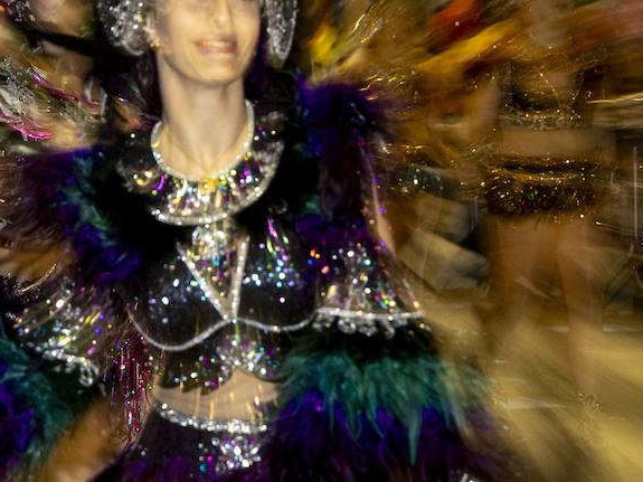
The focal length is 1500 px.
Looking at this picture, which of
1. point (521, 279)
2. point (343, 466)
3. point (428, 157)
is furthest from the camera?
point (521, 279)

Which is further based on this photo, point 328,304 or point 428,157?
point 428,157

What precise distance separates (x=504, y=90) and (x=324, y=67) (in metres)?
4.74

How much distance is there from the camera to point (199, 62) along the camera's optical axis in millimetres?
3031

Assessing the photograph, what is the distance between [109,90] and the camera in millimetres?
3363

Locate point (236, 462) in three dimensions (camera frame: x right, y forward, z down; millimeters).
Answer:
(-165, 2916, 426)

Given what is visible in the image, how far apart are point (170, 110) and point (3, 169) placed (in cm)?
54

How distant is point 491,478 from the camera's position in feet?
9.20

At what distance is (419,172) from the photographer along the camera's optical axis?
3.37m

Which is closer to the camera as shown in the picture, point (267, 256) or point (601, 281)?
point (267, 256)

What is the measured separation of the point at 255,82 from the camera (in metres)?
3.25

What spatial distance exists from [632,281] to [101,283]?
1083 centimetres

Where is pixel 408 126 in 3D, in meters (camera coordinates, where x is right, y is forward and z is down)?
(0.19, 3.30, -0.25)

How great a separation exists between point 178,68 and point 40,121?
3.57 ft

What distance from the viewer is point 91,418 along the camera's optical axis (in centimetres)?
319

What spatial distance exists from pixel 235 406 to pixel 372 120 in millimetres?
645

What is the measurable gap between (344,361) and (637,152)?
6.16 metres

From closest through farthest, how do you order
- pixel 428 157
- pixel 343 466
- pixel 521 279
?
1. pixel 343 466
2. pixel 428 157
3. pixel 521 279

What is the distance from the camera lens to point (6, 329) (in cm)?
313

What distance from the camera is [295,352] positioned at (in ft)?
9.45

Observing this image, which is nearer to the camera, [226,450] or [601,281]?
[226,450]

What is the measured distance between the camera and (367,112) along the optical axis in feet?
10.1

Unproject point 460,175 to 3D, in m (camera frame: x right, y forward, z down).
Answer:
(0.70, 7.66, -0.34)
